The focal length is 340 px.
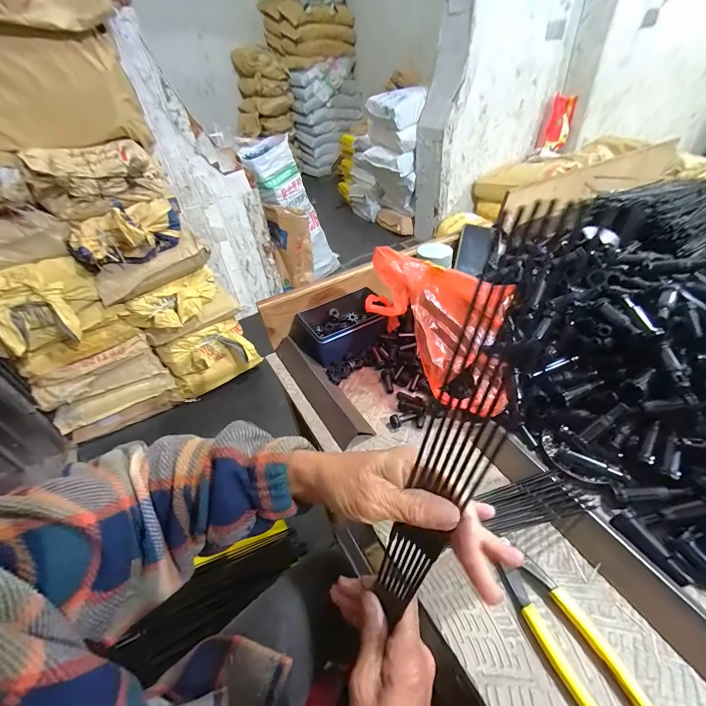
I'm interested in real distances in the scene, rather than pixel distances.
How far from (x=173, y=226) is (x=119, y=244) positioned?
0.677ft

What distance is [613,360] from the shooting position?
421mm

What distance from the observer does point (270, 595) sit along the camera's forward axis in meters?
0.505

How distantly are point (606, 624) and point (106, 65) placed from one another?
6.681 feet

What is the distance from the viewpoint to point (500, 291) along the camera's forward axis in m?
0.480

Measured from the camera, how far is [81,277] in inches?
50.05

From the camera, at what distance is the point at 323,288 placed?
0.590 m

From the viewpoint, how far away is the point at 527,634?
28.5 centimetres

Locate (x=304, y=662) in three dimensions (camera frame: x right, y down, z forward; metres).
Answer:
(-0.065, 0.422, 0.463)

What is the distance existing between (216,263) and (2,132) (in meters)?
1.036

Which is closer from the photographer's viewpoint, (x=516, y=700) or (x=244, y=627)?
(x=516, y=700)

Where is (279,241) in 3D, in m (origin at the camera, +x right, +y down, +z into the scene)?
(-0.483, -0.730, 2.219)

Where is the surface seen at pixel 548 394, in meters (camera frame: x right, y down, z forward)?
(0.241, 0.050, 0.418)

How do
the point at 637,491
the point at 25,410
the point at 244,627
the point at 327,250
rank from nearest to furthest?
1. the point at 637,491
2. the point at 244,627
3. the point at 25,410
4. the point at 327,250

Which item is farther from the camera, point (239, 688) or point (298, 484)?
point (239, 688)

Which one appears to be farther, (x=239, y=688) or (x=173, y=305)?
(x=173, y=305)

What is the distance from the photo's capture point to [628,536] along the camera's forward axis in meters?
0.325

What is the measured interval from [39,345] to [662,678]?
1815 millimetres

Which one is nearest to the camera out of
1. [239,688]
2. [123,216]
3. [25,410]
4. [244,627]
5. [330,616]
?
[239,688]

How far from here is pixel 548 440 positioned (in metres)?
0.415

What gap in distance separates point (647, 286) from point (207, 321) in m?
1.616

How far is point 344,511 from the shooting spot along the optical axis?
0.755 ft

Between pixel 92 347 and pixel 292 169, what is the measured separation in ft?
5.097
